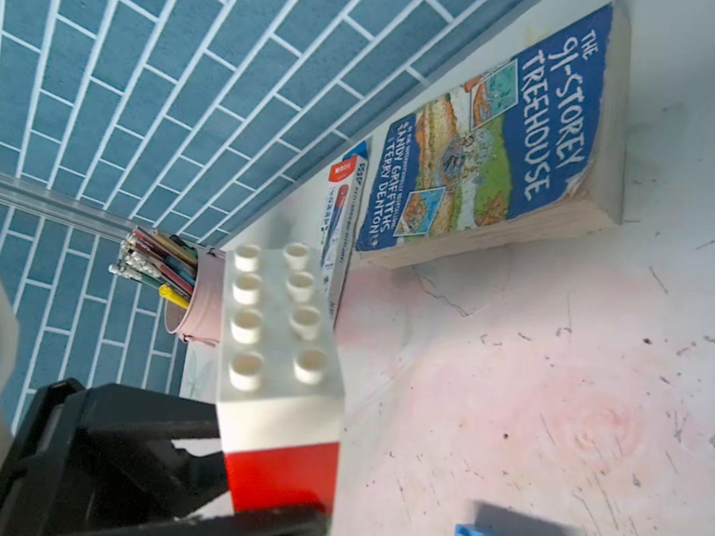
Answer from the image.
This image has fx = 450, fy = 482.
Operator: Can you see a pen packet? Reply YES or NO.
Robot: YES
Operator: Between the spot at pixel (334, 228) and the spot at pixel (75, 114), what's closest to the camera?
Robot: spot at pixel (334, 228)
